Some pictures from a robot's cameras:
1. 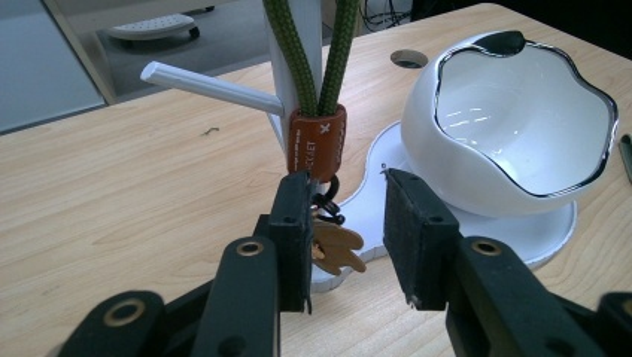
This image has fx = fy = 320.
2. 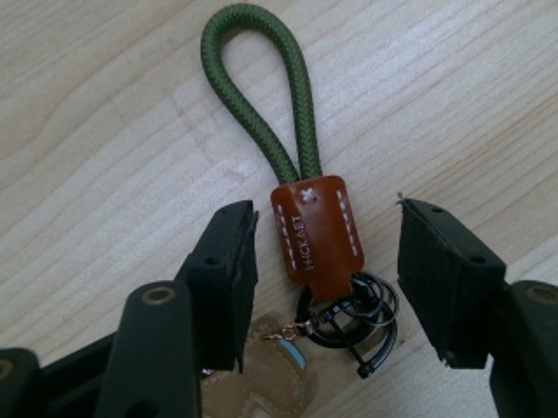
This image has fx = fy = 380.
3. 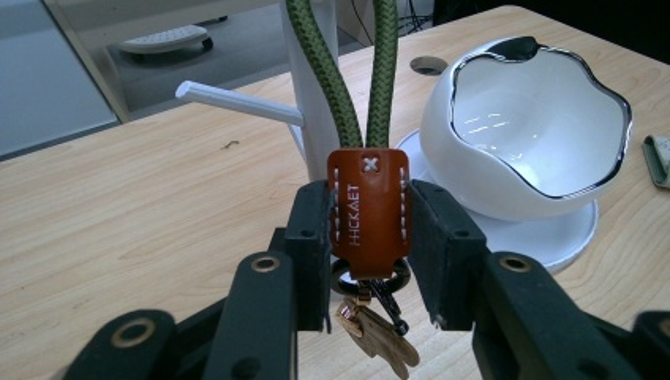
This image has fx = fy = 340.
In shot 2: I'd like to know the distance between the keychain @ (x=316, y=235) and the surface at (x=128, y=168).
71 millimeters
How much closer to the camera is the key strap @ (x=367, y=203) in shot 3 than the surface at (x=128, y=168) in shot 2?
38 millimeters
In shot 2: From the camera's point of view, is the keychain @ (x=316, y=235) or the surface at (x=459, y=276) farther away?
the keychain @ (x=316, y=235)
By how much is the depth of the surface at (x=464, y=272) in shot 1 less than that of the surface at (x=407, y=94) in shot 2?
62 millimeters
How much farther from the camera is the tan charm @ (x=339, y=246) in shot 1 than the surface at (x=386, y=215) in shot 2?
49 millimeters
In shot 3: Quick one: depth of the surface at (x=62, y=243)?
277 millimeters
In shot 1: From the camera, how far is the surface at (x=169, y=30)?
1639 millimeters
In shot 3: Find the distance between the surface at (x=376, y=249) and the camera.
97 millimeters
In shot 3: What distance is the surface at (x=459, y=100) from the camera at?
280 millimeters
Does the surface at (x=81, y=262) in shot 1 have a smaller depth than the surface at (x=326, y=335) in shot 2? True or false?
false
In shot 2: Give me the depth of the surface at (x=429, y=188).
129 millimeters
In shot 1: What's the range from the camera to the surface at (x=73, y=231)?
254 millimeters
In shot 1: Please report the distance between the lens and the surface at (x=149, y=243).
246 millimeters
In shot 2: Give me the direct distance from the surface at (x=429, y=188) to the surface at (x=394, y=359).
60 millimeters
